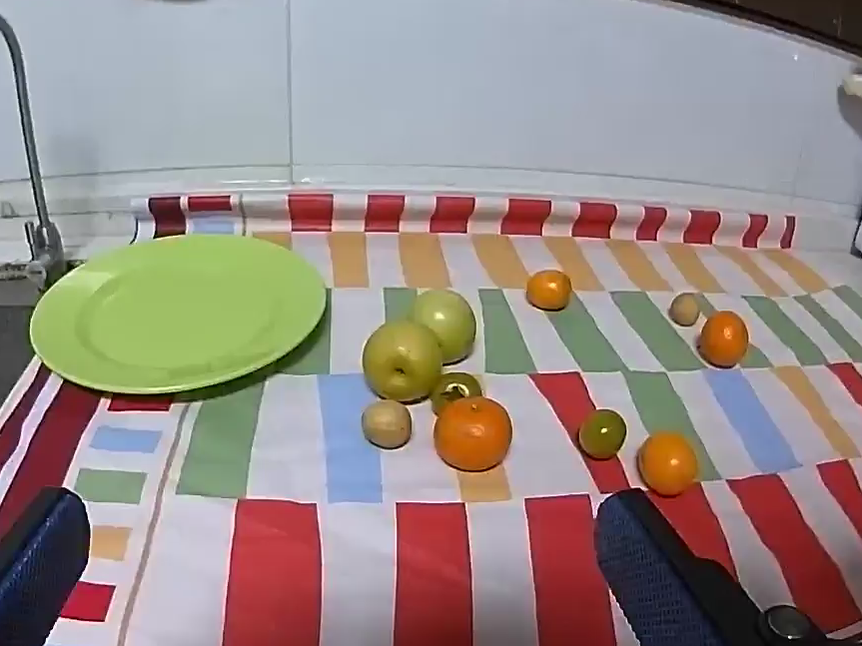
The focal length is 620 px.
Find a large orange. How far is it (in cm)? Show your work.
Position in the image: (473, 430)
Edges: (433, 434), (511, 434)
Size in the image = 511 − 433 = 78 px
Actual size ≈ 4.2 cm
Depth = focal length × actual size / size in the image = 620 × 4.2 / 78 = 33.4 cm
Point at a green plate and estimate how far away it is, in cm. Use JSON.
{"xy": [179, 313], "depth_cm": 44.8}
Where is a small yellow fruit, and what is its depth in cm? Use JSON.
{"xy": [385, 421], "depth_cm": 32.8}
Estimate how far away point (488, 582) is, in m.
0.258
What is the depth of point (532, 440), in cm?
33.8
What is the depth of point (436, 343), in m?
0.359
